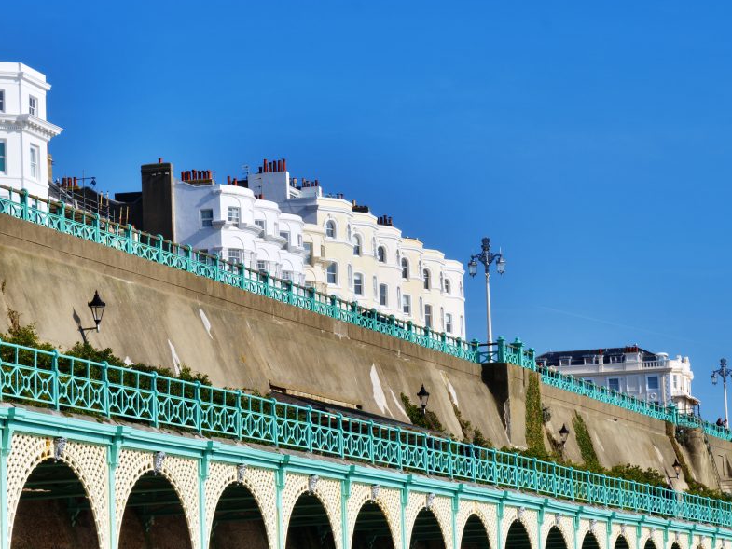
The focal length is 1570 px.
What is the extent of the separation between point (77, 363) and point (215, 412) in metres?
2.61

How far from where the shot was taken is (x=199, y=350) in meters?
38.5

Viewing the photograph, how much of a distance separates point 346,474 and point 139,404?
20.4 feet

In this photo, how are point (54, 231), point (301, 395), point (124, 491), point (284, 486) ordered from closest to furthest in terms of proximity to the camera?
point (124, 491)
point (284, 486)
point (54, 231)
point (301, 395)

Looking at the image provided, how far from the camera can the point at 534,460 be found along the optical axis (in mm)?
41120

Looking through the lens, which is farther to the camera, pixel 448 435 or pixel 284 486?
pixel 448 435

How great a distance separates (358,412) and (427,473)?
3.36 m

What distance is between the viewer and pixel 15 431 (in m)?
21.5

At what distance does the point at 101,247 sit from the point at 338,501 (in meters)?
9.37

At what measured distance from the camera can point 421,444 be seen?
130ft

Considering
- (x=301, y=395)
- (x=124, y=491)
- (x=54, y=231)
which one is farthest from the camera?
(x=301, y=395)

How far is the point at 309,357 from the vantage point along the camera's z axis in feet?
147

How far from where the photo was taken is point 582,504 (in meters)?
42.5

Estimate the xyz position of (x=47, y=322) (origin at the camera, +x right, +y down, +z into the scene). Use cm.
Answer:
(-661, 101, 3253)

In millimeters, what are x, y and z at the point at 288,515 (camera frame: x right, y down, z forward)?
(-1411, 4402, 28535)

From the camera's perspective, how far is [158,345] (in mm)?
36725

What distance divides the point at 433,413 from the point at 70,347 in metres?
20.4

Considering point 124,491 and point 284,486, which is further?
point 284,486

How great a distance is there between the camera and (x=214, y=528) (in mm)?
32906

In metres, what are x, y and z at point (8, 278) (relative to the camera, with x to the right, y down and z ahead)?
(-7.30, 0.08, 32.07)

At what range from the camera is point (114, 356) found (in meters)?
33.8

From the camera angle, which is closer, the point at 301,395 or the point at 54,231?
the point at 54,231

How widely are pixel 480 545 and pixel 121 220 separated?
3662cm
